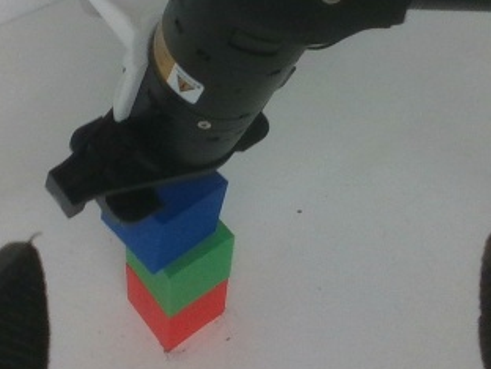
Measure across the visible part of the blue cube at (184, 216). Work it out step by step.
Physical size: about 6.3 cm
Endpoints: (127, 244), (222, 199)
Apparent size = sqrt((222 - 127)^2 + (244 - 199)^2) = 105 px
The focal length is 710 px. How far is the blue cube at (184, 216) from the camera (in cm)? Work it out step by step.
Distance from the camera = focal length * physical size / apparent size = 710 * 6.3 / 105 = 42.6 cm
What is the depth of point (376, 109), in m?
0.65
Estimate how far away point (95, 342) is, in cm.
49.5
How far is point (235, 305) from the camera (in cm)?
51.9
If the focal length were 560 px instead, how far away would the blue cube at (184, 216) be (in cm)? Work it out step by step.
Distance from the camera = focal length * physical size / apparent size = 560 * 6.3 / 105 = 33.6 cm
